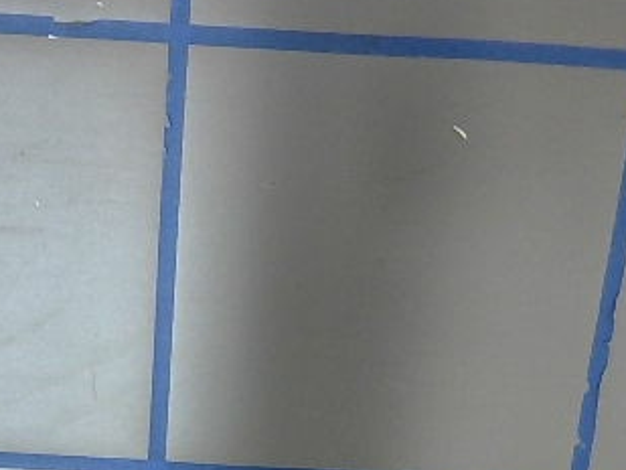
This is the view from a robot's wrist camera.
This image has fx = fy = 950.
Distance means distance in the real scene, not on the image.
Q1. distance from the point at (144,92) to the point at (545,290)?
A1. 0.236m

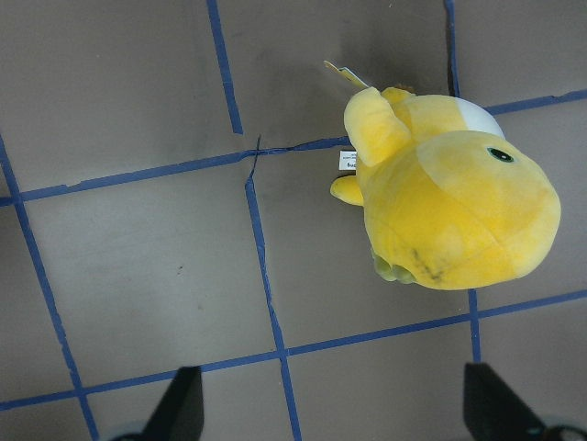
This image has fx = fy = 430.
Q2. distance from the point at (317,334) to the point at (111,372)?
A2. 0.246m

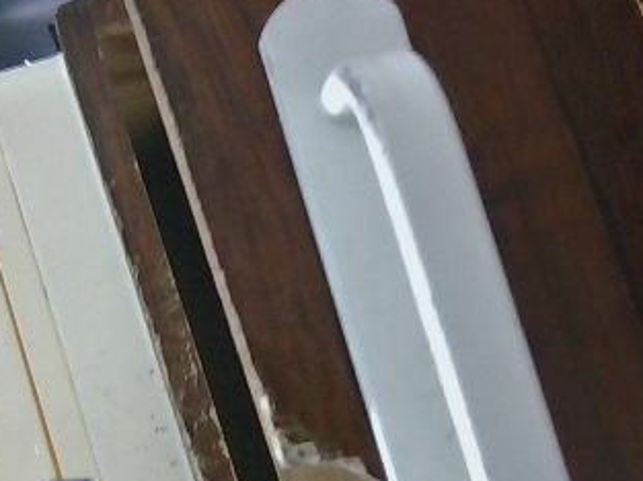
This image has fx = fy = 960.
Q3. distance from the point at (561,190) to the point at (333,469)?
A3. 0.074m

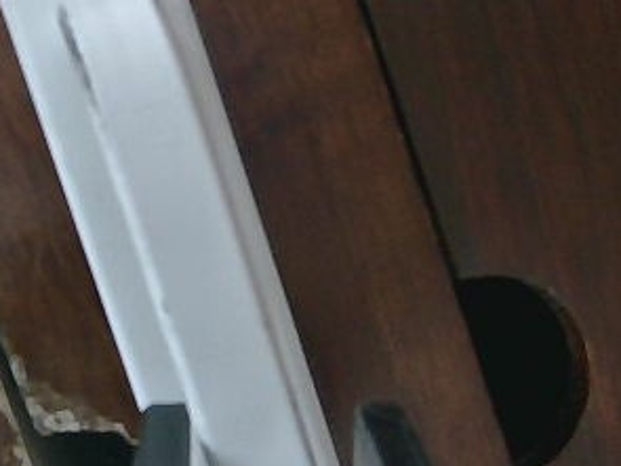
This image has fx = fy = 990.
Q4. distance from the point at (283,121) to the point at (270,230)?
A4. 0.019m

